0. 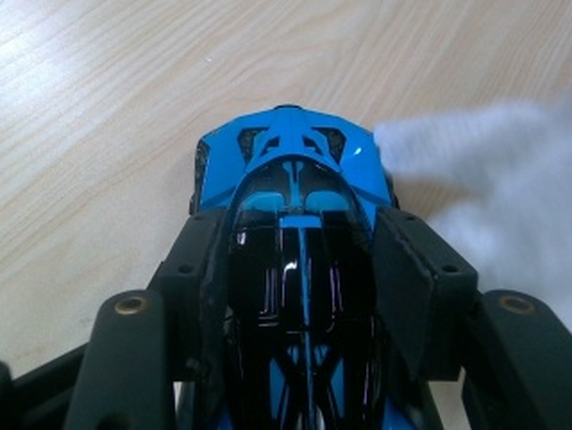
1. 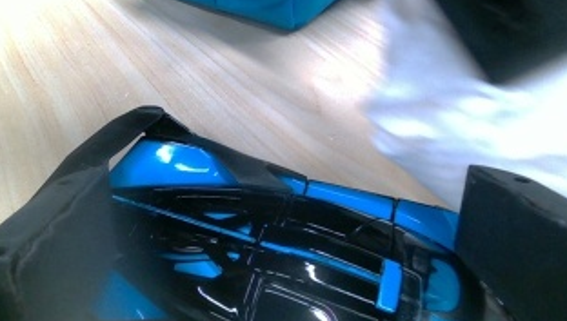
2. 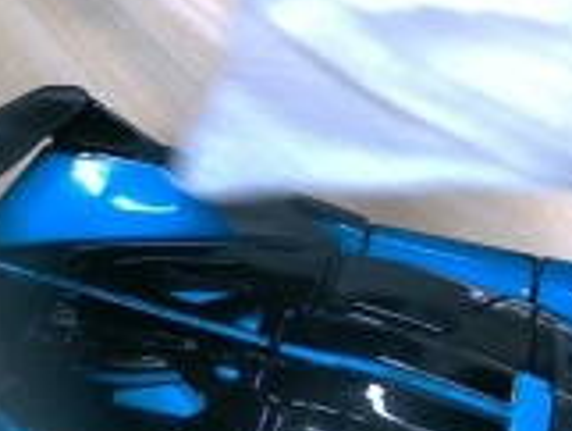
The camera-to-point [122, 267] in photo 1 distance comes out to 8.8 cm.
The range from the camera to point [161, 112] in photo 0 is 16.8 cm.
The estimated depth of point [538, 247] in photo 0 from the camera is 13.7 cm.
